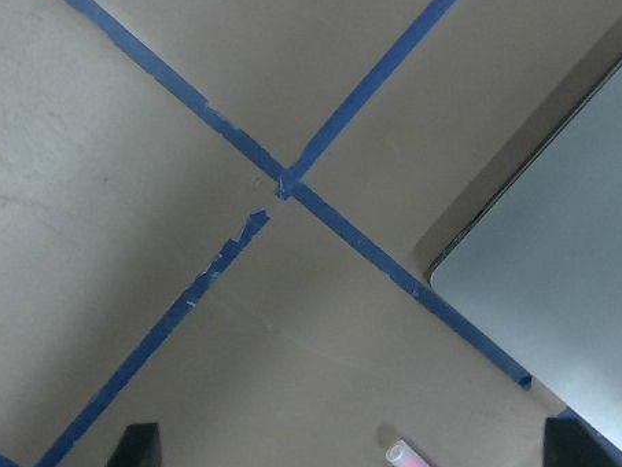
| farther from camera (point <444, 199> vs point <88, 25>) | point <444, 199> |
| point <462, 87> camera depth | 36.6cm |
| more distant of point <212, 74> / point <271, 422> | point <271, 422> |
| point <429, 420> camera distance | 41.4cm |
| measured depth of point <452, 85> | 36.5cm |
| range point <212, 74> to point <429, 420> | 25.4cm |
